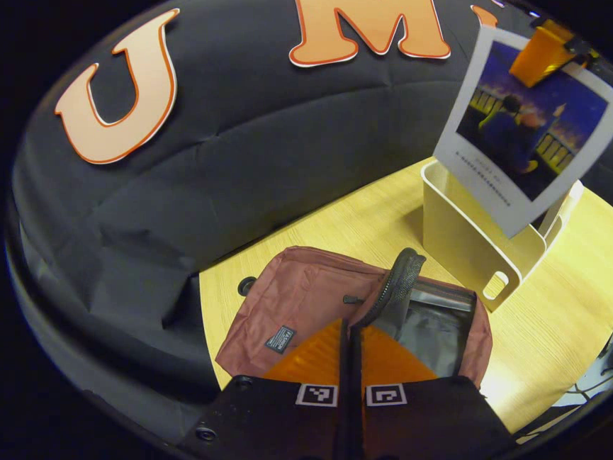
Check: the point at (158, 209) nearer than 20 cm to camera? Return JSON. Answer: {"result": false}
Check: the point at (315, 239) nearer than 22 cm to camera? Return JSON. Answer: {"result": false}
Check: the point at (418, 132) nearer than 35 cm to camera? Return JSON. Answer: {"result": false}
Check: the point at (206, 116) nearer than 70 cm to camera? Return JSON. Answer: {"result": true}
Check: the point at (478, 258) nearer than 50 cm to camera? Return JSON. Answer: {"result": true}
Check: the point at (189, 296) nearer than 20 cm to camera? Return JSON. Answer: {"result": false}
